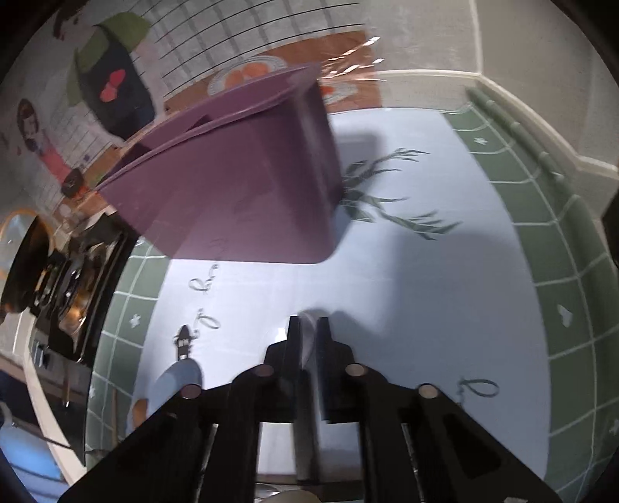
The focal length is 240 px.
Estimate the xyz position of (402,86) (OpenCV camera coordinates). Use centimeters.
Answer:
(11.8, -22.0, 21.9)

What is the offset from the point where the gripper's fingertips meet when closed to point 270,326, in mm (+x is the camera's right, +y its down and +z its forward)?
(-25, 3, 15)

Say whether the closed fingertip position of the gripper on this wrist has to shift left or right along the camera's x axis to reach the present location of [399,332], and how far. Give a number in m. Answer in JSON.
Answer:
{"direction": "right", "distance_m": 0.048}

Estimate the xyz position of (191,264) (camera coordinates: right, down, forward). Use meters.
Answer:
(-0.107, 0.001, 0.200)

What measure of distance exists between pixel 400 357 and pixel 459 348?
3.3cm

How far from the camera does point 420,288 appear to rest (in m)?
0.13

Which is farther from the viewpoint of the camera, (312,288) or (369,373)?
(312,288)

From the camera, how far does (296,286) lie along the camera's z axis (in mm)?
155

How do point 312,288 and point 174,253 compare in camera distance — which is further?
point 174,253

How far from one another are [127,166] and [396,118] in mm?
276

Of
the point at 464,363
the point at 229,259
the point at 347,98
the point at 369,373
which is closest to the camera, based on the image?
the point at 369,373

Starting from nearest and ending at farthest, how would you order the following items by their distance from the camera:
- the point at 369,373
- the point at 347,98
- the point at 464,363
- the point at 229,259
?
the point at 369,373 → the point at 464,363 → the point at 229,259 → the point at 347,98

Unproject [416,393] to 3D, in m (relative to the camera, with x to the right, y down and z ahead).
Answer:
(0.035, 0.042, 0.063)

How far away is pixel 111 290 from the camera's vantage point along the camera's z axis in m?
0.22

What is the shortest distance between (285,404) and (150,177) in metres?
0.14

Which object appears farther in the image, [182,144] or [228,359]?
[228,359]

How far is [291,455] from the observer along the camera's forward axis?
9.6 centimetres

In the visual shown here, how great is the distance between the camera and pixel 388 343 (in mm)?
117

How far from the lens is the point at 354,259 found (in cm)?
15.2

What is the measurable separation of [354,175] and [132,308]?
253 millimetres

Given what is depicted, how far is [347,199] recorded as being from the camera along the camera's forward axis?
0.595 ft

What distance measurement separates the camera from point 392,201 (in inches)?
6.62

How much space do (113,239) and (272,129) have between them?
0.33 metres

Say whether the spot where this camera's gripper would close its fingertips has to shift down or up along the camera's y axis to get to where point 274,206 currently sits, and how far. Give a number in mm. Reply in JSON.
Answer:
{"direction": "up", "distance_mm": 66}

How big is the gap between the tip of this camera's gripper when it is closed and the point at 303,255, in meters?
0.05

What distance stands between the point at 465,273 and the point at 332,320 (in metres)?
0.09

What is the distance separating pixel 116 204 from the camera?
0.479 feet
